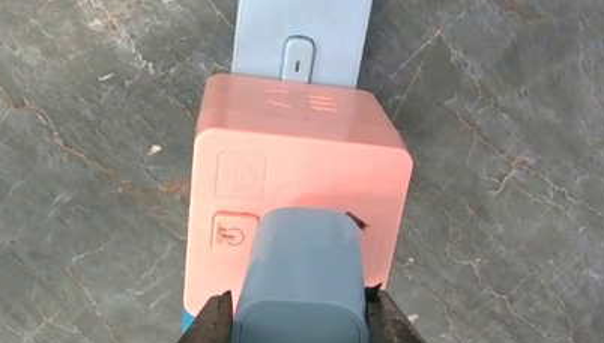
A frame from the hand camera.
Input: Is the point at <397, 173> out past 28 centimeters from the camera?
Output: no
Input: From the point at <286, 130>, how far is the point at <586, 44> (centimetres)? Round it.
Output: 15 centimeters
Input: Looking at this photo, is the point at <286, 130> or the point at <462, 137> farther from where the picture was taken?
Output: the point at <462, 137>
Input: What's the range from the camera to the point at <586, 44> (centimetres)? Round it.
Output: 26 centimeters
